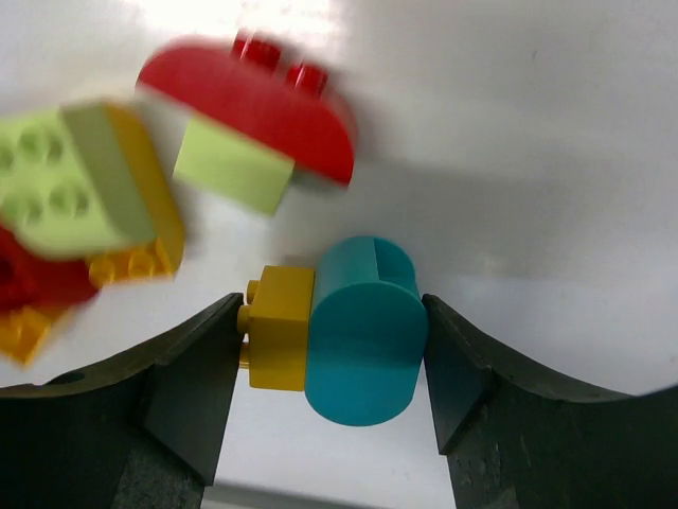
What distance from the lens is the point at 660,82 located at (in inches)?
5.09

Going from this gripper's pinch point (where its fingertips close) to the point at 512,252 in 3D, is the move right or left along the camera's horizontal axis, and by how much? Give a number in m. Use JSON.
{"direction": "right", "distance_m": 0.069}

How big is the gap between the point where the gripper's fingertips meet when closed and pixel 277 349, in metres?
0.026

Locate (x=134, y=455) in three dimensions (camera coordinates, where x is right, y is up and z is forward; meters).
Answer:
(-0.038, -0.036, 0.072)

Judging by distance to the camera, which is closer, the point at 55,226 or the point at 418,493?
the point at 55,226

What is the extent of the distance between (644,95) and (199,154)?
14.0cm

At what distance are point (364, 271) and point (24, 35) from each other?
0.449ft

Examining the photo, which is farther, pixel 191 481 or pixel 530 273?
pixel 530 273

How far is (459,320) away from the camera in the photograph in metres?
0.116

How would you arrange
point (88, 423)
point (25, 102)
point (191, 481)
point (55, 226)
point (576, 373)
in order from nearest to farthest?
point (88, 423)
point (191, 481)
point (55, 226)
point (25, 102)
point (576, 373)

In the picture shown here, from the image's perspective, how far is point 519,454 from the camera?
6.3 centimetres

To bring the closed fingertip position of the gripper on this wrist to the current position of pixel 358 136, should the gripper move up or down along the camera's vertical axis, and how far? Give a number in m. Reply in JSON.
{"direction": "up", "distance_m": 0.059}

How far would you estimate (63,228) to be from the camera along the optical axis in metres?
0.124

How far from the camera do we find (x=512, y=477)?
0.068m

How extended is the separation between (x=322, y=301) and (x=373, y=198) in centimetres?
4.7

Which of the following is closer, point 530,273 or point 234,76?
point 234,76

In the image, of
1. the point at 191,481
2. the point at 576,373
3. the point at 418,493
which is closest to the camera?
the point at 191,481

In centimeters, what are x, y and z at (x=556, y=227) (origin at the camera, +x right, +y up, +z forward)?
(7.7, 0.9, 15.3)

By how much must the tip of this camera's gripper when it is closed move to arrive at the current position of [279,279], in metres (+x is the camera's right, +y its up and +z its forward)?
(-0.019, 0.009, 0.000)

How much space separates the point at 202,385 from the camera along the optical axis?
10.5 centimetres

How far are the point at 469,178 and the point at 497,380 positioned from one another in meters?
0.088

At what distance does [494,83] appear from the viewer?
0.133 metres

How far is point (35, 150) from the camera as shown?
11.4 cm

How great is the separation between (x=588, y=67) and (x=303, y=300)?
11.7 centimetres

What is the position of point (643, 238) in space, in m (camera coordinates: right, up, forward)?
(0.109, 0.005, 0.152)

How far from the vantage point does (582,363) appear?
0.179 m

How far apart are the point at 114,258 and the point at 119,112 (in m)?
0.050
